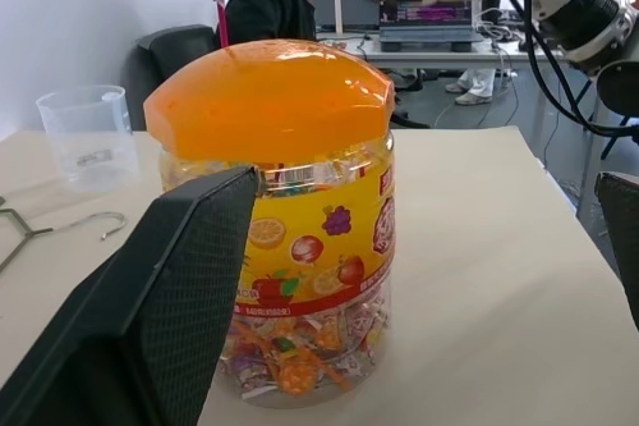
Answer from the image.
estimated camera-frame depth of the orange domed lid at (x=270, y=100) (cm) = 25.4
